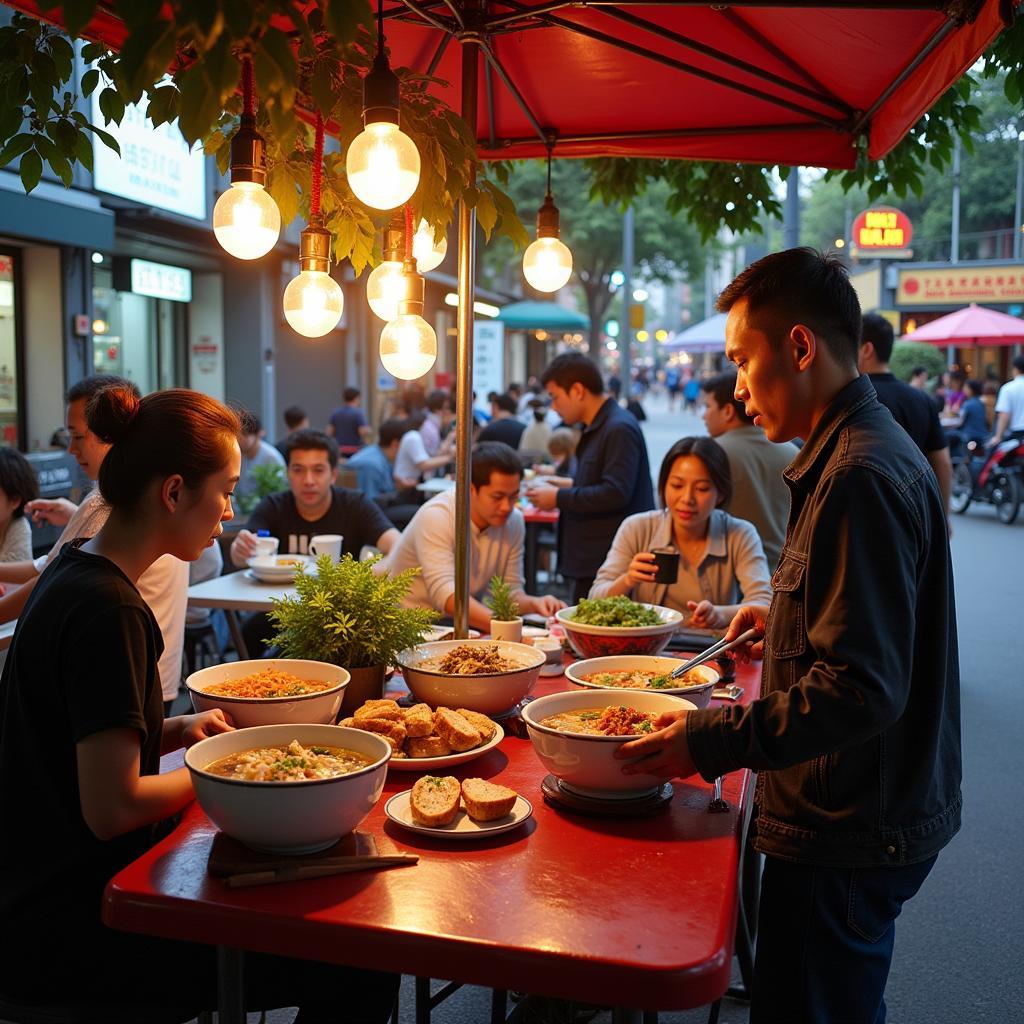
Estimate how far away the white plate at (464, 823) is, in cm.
206.1
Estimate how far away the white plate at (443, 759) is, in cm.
233.2
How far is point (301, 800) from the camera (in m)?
1.84
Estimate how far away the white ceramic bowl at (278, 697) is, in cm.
246.9
